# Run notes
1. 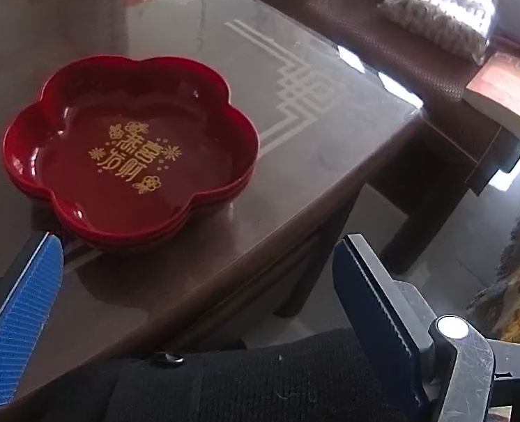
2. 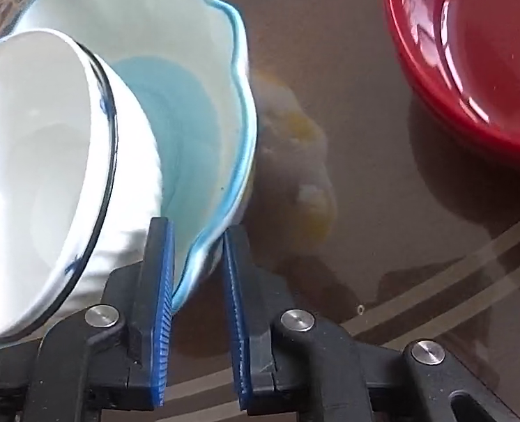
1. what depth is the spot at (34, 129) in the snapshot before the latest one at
28.8 cm
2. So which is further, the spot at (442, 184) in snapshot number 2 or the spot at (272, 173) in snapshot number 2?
the spot at (272, 173) in snapshot number 2
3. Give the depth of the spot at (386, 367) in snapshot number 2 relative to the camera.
8.0 cm
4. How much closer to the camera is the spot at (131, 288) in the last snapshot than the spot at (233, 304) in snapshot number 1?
24.1 cm
